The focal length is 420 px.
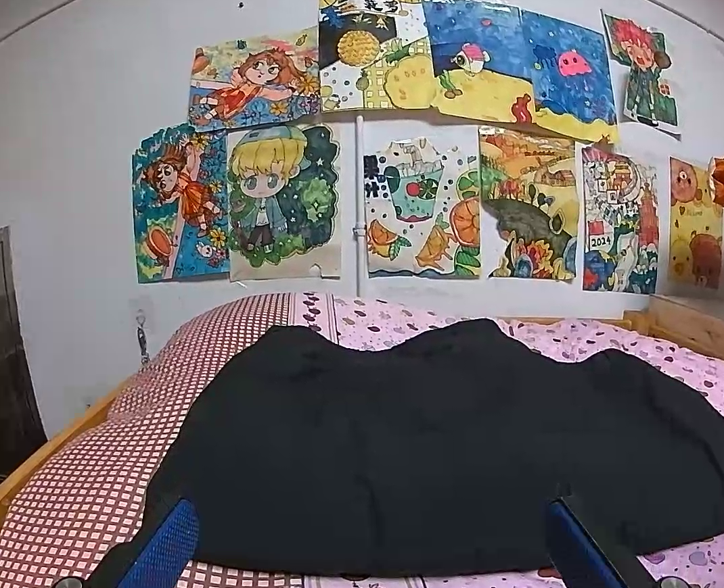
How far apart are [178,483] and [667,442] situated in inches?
15.76

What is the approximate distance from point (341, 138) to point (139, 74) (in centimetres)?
56.9

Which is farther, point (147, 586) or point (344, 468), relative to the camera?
point (344, 468)

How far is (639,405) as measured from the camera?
1.169 ft

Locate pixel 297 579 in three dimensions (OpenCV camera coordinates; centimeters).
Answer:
(-3.9, 16.3, 19.8)

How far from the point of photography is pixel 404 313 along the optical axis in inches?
29.43

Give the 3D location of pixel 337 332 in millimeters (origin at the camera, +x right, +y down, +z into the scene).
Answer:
(-36, 57, 617)

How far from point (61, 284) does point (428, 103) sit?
102.4cm

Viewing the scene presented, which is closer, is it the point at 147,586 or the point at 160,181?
the point at 147,586

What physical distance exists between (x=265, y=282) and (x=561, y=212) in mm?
724

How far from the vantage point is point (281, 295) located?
0.71 meters

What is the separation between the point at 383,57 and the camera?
2.825 feet

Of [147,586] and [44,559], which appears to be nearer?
[147,586]

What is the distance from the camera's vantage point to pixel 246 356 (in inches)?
13.59

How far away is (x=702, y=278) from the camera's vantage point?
95.9 centimetres

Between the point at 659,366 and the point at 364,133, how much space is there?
29.53 inches

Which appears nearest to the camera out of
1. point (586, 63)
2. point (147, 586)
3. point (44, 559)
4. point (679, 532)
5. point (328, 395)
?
point (147, 586)

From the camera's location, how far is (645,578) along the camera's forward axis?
54 millimetres

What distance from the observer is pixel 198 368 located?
1.514 feet

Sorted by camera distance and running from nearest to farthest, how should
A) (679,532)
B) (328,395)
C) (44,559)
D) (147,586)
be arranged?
(147,586) < (44,559) < (679,532) < (328,395)

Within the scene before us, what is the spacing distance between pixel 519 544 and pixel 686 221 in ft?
3.89

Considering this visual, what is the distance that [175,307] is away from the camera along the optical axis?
3.064 ft

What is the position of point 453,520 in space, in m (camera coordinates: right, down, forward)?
(0.053, 0.130, 0.212)
